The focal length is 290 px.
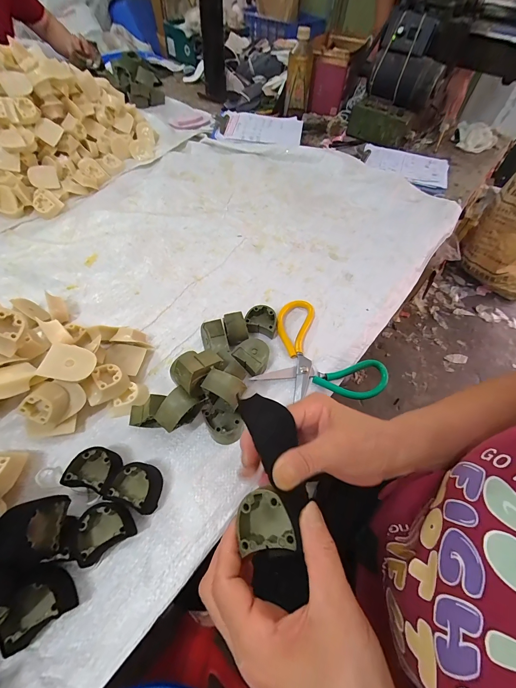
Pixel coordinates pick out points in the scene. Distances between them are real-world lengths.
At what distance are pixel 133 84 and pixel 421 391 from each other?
1368 millimetres

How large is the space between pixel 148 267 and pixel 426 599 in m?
0.50

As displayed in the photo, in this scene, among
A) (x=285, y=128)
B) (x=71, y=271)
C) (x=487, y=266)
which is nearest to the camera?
(x=71, y=271)

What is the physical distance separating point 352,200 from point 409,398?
83.2 centimetres

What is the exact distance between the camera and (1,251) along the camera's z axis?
1.531ft

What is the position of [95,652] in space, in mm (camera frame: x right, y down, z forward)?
(-136, 258, 243)

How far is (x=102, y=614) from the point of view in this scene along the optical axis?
0.841ft

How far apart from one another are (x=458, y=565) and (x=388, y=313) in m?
0.36

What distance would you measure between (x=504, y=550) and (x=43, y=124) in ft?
2.81

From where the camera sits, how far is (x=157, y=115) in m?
0.79

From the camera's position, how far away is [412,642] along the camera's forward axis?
18.4 centimetres

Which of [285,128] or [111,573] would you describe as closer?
[111,573]

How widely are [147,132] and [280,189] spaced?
0.36 meters

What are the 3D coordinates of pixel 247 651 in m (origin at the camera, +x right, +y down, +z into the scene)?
(-0.006, 0.169, 0.159)

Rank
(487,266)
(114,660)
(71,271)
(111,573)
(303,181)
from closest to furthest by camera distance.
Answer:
1. (114,660)
2. (111,573)
3. (71,271)
4. (303,181)
5. (487,266)

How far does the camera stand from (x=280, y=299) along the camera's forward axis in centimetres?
47.0

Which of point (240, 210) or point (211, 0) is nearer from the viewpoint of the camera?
point (240, 210)

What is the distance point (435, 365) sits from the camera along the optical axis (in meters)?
1.22

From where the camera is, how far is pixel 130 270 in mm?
476

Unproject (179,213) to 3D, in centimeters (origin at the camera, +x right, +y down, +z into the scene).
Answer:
(-15.2, -25.5, 56.4)

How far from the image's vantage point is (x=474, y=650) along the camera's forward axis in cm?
14.4

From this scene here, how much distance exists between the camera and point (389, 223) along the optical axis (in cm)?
57.6
